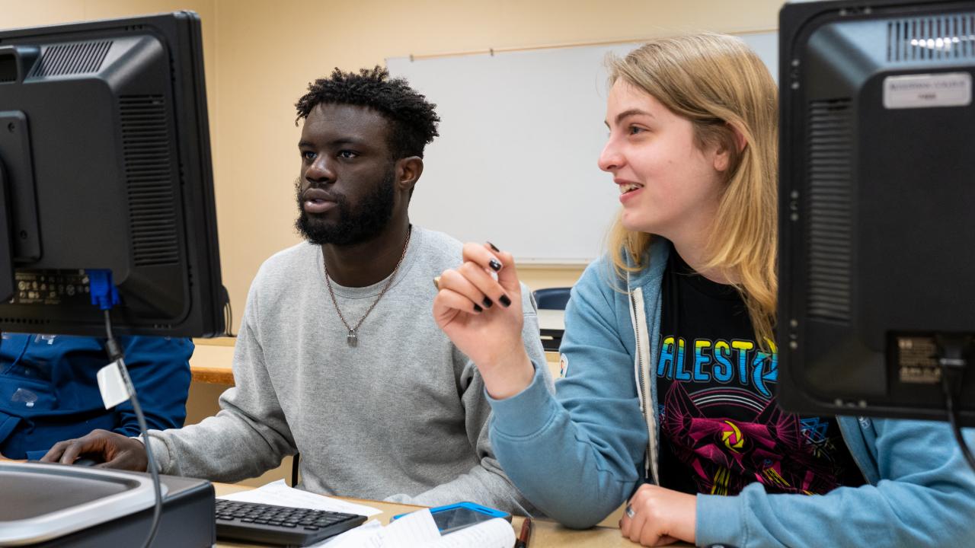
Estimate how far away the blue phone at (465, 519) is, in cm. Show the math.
Opposite edges: (438, 530), (511, 515)
Real span parallel to the image plane ≈ 9.4 cm
Span in pixels = √((511 - 438)² + (530 - 515)²) = 75 px
Focal length ≈ 840 px
Distance from the camera = focal length × real span / span in pixels = 840 × 9.4 / 75 = 105.3 cm
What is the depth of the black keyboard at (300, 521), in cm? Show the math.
Opposite edges: (215, 502), (367, 519)
Real span parallel to the image plane ≈ 18.5 cm
Span in pixels = √((367 - 215)² + (519 - 502)²) = 153 px
Distance from the camera = focal length × real span / span in pixels = 840 × 18.5 / 153 = 101.6 cm
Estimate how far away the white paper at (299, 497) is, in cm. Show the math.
Opposite edges: (226, 495), (380, 513)
Real span parallel to the image plane ≈ 21.9 cm
Span in pixels = √((380 - 226)² + (513 - 495)²) = 155 px
Distance from the camera = focal length × real span / span in pixels = 840 × 21.9 / 155 = 118.7 cm
